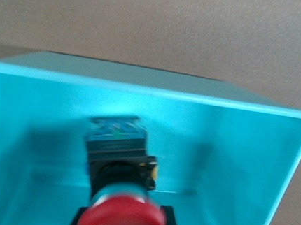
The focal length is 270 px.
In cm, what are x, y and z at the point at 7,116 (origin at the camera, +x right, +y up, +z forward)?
(-7.2, -0.2, 13.4)

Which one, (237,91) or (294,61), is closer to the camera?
(237,91)

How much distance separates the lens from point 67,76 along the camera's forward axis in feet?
0.317

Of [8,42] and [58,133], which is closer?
[8,42]

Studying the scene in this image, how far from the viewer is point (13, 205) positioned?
0.159 meters

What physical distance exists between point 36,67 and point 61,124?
0.281 ft

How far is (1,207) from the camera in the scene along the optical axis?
142mm

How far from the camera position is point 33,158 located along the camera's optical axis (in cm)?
18.2

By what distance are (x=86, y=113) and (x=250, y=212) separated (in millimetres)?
114

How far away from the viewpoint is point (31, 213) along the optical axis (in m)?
0.163

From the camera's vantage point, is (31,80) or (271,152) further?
(31,80)

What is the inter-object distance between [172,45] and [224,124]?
0.064m

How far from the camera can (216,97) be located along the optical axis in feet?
0.361

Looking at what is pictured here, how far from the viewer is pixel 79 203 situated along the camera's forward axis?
180mm

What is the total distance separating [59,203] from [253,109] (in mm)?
136

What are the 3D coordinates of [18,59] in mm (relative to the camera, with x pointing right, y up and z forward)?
(-56, 22, 113)

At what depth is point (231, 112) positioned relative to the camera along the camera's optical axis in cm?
18.0
